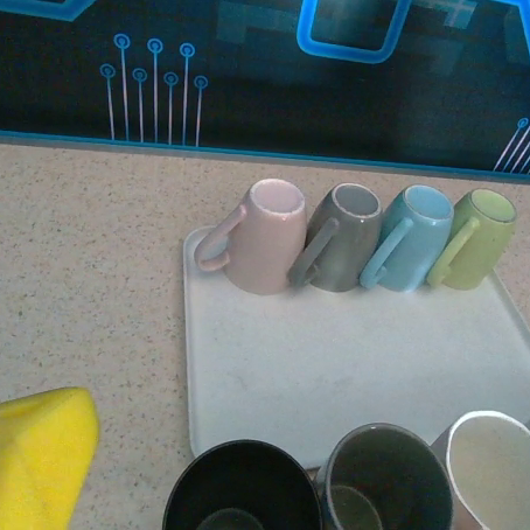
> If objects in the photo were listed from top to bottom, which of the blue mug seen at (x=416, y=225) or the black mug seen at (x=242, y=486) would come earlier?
The blue mug.
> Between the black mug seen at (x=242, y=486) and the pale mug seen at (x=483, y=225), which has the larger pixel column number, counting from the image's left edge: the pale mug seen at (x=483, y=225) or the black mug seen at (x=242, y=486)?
The pale mug.
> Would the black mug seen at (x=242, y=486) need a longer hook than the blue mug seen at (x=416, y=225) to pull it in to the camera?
No.
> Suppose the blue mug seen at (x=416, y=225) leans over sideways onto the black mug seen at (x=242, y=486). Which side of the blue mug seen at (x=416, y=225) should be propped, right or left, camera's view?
Left.
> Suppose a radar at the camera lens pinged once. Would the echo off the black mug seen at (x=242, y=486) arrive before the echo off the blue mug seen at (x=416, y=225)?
Yes.
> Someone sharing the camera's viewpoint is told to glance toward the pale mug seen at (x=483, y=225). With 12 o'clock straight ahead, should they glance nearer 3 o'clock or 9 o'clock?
3 o'clock.
